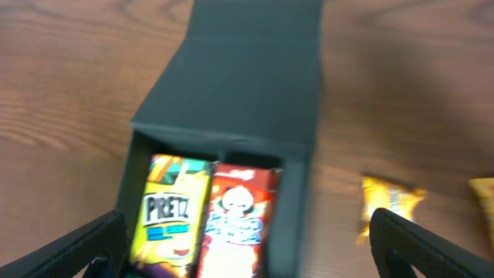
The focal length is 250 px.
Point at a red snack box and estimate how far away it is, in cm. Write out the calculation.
Pixel: (242, 189)
Opposite edges: (208, 219), (267, 228)
Size in the image = √((267 - 208)² + (228 - 219)²) = 60 px
Physical size ≈ 6.5 cm
Distance = focal length · physical size / size in the image = 250 · 6.5 / 60 = 27.1 cm
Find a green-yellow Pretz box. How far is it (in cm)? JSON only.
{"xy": [165, 244], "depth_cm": 28.6}
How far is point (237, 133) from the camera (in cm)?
25.7
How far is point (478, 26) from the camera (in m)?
0.32
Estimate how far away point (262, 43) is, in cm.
35.8
